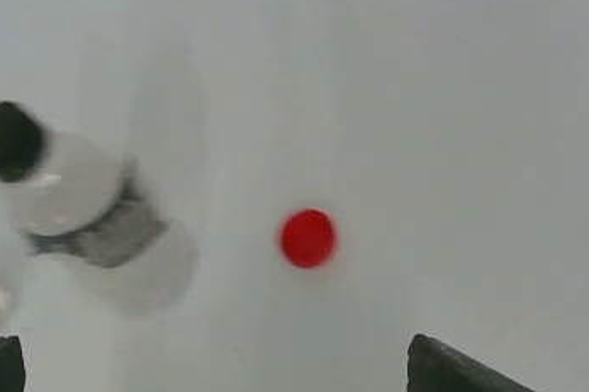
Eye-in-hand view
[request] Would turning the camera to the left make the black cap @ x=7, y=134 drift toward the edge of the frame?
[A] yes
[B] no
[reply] B
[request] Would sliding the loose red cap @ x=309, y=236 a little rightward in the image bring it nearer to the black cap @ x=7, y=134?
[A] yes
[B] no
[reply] B
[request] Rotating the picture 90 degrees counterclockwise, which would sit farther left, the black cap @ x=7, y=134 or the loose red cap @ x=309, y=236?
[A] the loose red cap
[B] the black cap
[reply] B
